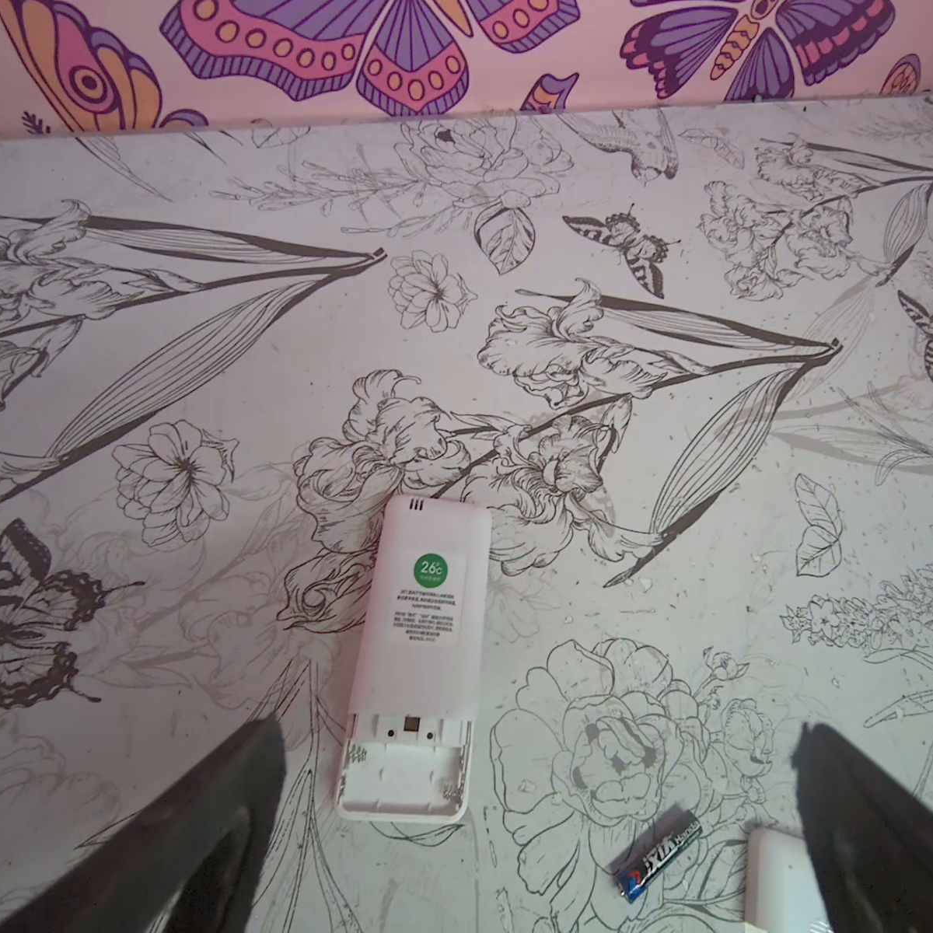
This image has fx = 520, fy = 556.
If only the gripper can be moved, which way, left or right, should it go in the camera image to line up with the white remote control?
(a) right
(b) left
b
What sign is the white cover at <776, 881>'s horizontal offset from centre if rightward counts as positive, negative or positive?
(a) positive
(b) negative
a
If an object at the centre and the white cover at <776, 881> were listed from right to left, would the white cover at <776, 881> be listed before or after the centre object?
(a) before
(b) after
a
